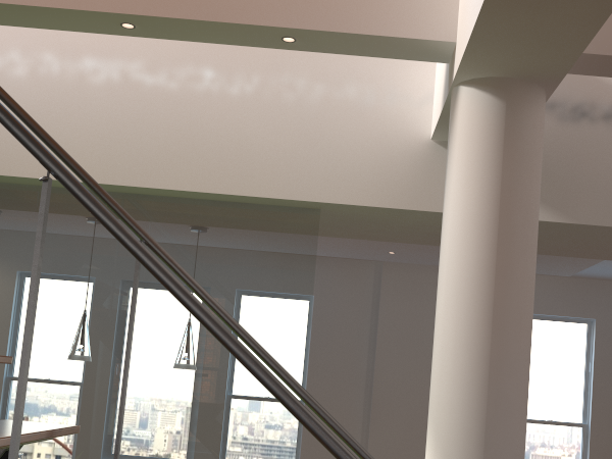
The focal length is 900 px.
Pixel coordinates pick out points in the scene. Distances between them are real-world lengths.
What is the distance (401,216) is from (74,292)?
1.45 meters

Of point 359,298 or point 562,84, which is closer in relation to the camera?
point 562,84

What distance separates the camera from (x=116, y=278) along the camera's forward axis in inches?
155

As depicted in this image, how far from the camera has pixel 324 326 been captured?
8.45m

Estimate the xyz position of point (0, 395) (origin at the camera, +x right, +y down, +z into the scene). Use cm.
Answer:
(-129, 70, 387)

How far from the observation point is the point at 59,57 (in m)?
3.96

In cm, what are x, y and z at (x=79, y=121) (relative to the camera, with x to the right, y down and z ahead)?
(-95, -45, 390)

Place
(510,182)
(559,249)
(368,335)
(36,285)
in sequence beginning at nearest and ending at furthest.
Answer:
(36,285), (510,182), (559,249), (368,335)

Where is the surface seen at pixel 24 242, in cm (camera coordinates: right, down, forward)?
(-121, 6, 398)

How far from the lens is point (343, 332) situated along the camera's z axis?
8.43 meters

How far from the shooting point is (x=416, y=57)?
130 inches

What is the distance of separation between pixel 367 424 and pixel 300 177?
4.92m

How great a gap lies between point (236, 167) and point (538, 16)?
165 cm

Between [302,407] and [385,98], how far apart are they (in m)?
2.46

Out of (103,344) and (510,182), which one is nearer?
(510,182)

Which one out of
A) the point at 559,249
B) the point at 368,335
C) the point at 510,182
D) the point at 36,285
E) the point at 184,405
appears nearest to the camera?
the point at 36,285

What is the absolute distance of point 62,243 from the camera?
156 inches

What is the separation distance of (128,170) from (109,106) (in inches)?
11.4

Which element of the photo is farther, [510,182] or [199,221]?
[199,221]

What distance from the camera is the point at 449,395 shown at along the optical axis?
9.49ft

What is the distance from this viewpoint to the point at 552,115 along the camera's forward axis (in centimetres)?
384

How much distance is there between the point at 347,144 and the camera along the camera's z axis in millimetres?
3848

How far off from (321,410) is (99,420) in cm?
175
